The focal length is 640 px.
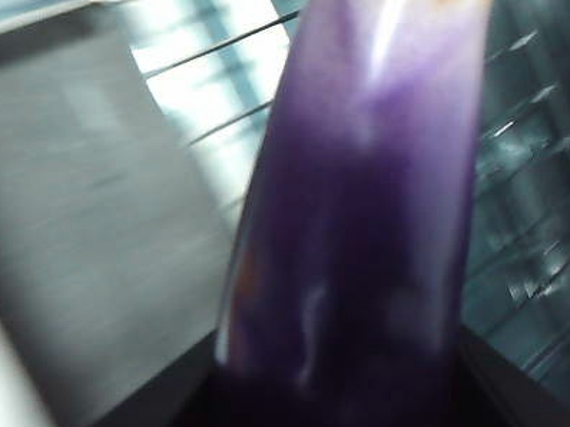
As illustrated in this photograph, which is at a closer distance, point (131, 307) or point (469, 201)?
point (469, 201)

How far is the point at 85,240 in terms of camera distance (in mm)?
261

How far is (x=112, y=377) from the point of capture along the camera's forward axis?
10.29 inches

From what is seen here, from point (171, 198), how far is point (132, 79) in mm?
52

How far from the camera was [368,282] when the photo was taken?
0.276 ft

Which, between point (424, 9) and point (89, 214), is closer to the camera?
point (424, 9)

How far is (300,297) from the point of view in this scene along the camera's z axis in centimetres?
8.5

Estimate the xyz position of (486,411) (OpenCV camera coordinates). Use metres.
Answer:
(0.028, 0.028, 0.091)

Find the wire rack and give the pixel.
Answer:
[539, 224]

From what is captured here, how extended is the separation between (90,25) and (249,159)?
0.086 m

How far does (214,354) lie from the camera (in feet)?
0.352

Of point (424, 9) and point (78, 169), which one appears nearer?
point (424, 9)

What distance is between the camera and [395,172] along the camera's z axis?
0.275 feet

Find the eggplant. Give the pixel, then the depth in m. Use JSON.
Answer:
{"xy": [358, 240], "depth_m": 0.084}

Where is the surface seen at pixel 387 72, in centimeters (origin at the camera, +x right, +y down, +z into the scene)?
(1.3, -1.9, 8.4)

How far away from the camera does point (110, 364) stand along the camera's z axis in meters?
0.262

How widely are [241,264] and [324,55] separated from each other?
31 millimetres

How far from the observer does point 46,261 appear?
25.4 centimetres

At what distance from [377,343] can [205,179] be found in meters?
0.208
